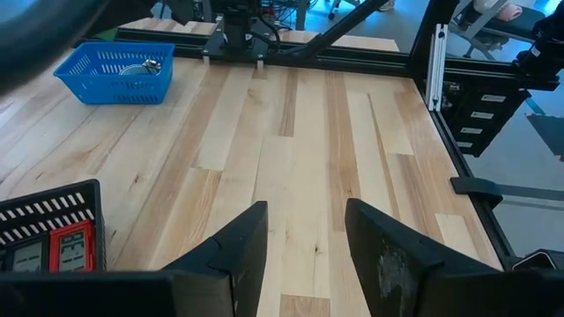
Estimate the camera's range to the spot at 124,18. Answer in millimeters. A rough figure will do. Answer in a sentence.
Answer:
The camera is 318 millimeters from the spot at 124,18.
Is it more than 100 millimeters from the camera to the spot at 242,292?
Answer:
No.
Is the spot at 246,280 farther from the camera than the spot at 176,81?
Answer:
No.
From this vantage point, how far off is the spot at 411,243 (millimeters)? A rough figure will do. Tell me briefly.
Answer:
About 70 millimeters from the camera.
